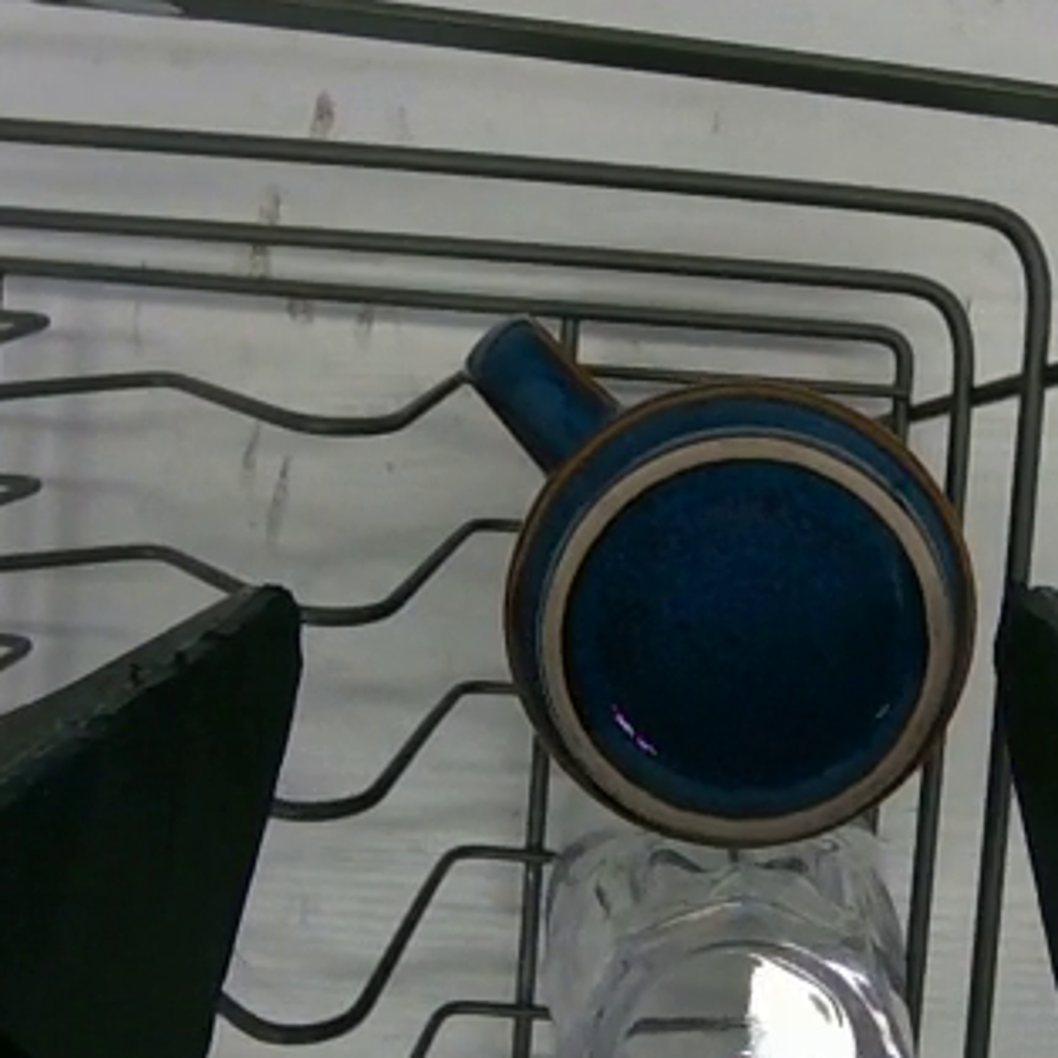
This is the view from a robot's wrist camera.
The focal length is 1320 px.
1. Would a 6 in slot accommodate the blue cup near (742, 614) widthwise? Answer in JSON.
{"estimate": true}
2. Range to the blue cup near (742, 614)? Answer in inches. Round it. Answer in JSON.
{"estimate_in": 6}
